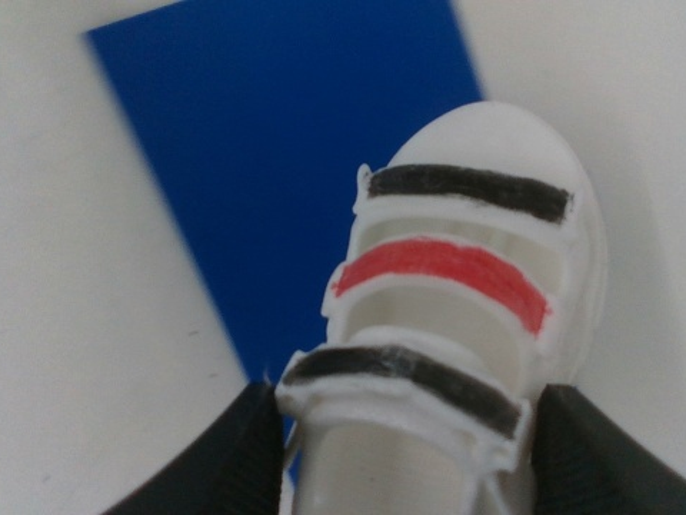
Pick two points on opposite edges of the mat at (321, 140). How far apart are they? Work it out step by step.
Physical size ≈ 9.7 cm
Endpoints: (172, 211), (472, 69)
Size in the image = √((472 − 172)² + (211 − 69)²) = 332 px
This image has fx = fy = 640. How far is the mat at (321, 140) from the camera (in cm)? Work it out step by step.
Depth = focal length × physical size ÷ size in the image = 640 × 9.7 ÷ 332 = 18.7 cm
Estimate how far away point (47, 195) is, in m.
0.166
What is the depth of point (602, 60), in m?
0.205
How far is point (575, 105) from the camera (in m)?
0.204
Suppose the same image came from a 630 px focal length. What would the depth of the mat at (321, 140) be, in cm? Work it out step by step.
Depth = focal length × physical size ÷ size in the image = 630 × 9.7 ÷ 332 = 18.4 cm
